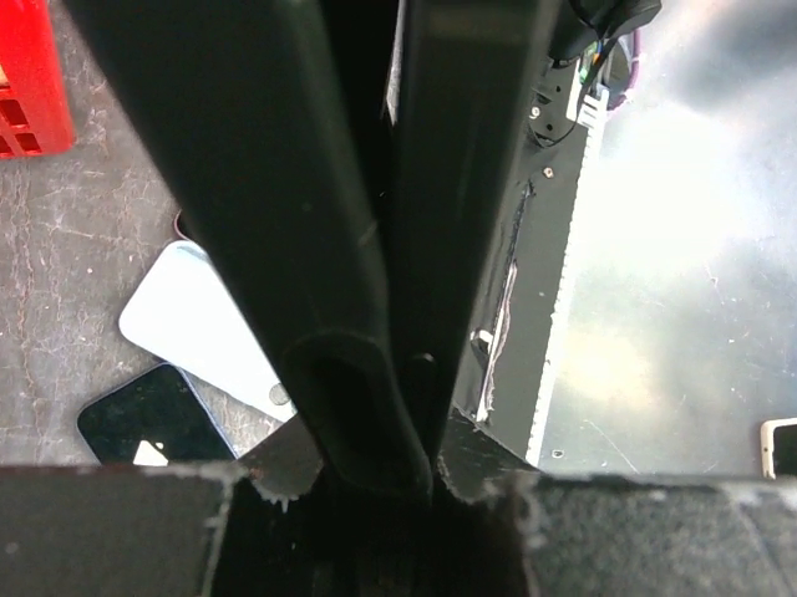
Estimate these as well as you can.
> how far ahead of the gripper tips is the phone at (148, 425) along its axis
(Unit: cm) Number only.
7.7
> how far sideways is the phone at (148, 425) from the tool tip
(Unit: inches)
left 6.0
